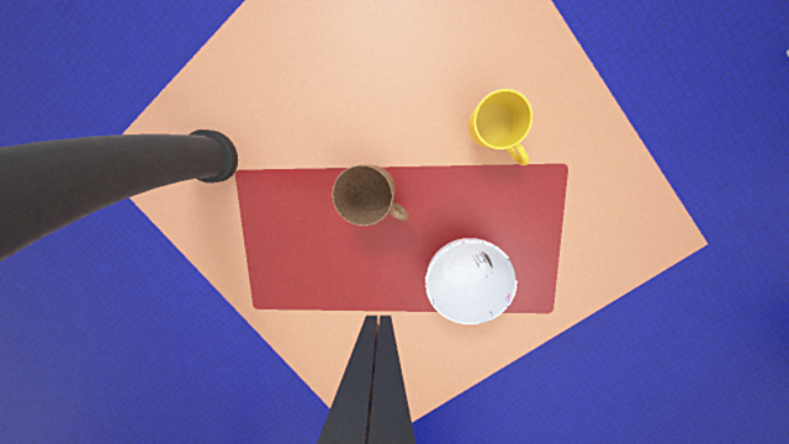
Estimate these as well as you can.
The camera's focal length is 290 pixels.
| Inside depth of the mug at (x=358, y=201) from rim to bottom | 9.7cm |
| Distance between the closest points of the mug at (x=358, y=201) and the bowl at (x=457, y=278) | 7.2cm |
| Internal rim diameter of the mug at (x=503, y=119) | 7.4cm |
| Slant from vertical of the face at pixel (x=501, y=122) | 90° |
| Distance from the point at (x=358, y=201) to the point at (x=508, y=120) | 27.9cm |
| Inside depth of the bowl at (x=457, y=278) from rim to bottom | 6.4cm |
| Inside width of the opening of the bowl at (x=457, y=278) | 13.6cm |
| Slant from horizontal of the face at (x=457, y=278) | 0° |
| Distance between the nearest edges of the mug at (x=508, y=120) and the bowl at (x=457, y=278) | 12.7cm |
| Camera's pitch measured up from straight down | 13° |
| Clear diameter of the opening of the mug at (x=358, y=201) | 8.4cm |
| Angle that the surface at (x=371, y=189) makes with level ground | 0° |
